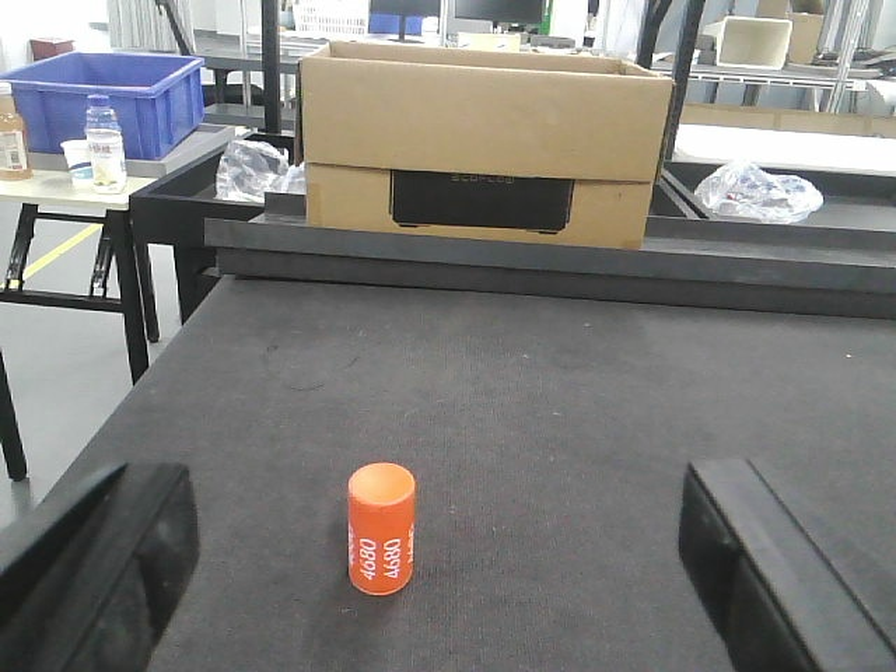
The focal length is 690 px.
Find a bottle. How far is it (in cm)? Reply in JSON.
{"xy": [102, 140], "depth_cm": 130.6}
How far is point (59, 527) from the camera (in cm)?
9.1
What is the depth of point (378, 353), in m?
0.78
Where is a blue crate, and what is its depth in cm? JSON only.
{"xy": [157, 118], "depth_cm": 145.4}
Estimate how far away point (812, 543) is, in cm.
8.9
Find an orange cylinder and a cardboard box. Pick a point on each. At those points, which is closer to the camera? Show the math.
Orange cylinder: pixel (381, 529), depth ≈ 43.7 cm
Cardboard box: pixel (483, 140), depth ≈ 89.4 cm
Comparison: 43.7 < 89.4
Closer to the camera: orange cylinder
